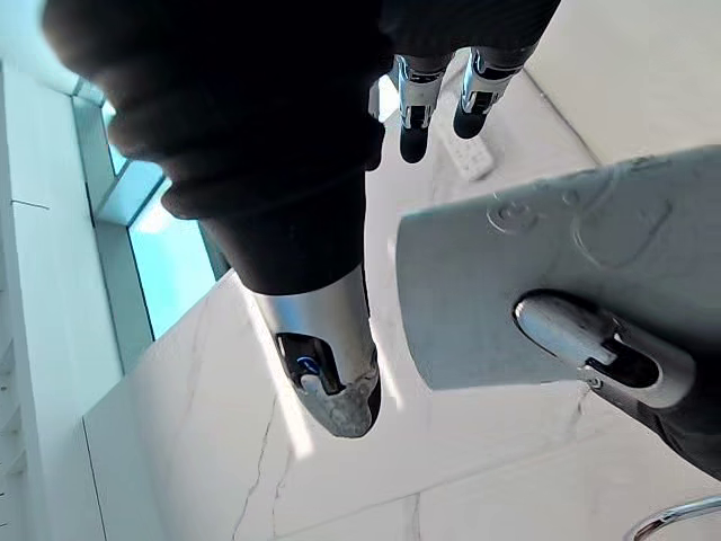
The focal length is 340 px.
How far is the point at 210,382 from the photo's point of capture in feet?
3.773

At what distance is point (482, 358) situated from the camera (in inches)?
4.13

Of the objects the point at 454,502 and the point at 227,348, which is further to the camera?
the point at 227,348

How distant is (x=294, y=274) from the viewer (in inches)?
2.41

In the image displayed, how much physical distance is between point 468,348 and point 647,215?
0.180ft

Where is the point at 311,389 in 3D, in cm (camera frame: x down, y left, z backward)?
(2.5, 1.0, -8.1)

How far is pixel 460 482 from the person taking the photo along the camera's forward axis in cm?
70.4

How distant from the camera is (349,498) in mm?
834

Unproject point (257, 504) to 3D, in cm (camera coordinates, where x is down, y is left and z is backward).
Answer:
(63.9, 27.6, -98.3)

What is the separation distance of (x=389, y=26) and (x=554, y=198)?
2.21 inches

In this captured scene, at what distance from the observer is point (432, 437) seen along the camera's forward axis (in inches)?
29.37

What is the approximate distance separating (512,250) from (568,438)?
69.8 centimetres

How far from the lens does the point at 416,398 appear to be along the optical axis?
2.541 ft

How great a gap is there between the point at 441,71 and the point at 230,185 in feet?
0.461

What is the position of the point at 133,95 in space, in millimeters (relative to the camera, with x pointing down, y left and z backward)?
(-27, 31, -48)

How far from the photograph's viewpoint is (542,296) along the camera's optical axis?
3.13 inches

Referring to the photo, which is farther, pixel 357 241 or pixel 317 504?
pixel 317 504

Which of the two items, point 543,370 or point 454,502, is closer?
point 543,370

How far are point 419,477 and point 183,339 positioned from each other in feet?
3.117

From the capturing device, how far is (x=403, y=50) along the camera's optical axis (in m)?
0.105

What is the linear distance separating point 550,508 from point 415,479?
0.857 ft

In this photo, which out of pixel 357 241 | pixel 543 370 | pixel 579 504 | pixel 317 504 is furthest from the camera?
pixel 317 504

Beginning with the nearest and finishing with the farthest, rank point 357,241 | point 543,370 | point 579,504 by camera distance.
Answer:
1. point 357,241
2. point 543,370
3. point 579,504
